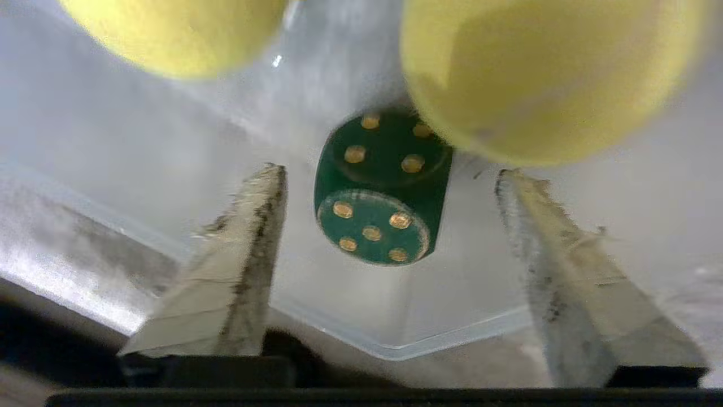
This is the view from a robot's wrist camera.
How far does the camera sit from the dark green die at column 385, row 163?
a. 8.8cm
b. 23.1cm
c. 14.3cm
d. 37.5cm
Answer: c. 14.3cm
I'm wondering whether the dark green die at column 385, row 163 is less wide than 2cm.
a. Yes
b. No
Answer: b. No
